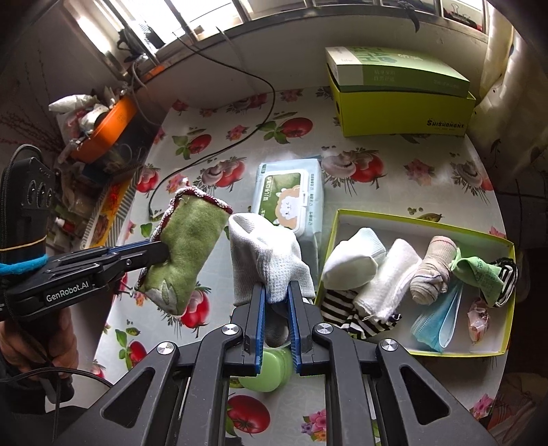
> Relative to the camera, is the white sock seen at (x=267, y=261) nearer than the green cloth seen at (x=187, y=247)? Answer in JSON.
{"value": true}
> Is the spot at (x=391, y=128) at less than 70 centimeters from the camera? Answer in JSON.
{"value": true}
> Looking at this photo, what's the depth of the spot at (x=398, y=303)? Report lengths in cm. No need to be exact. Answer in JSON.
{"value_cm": 19}
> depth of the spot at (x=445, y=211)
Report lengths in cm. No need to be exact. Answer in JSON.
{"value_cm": 23}
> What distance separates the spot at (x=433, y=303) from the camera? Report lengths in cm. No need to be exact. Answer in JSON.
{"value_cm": 18}
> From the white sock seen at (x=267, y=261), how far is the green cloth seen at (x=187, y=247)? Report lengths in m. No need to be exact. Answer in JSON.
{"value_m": 0.08}
